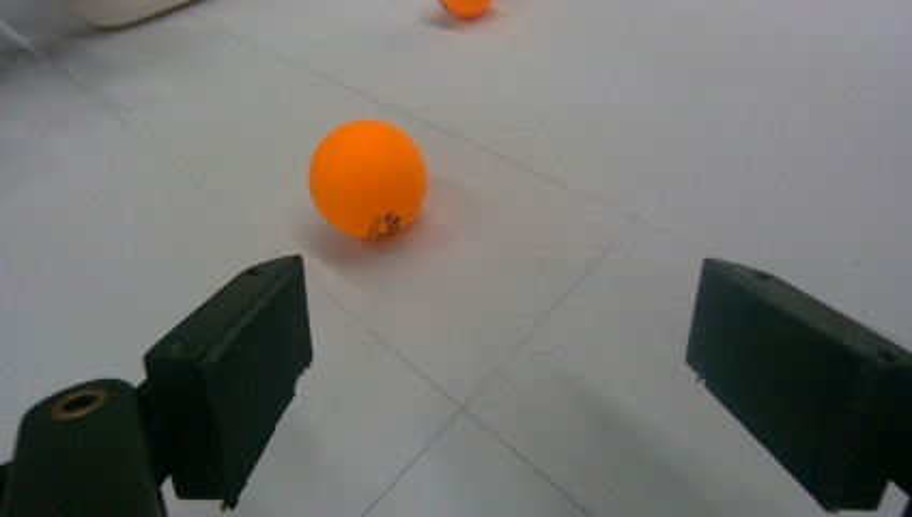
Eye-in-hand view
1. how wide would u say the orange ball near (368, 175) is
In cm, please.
About 3.7cm
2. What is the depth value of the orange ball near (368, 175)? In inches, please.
About 5.7in
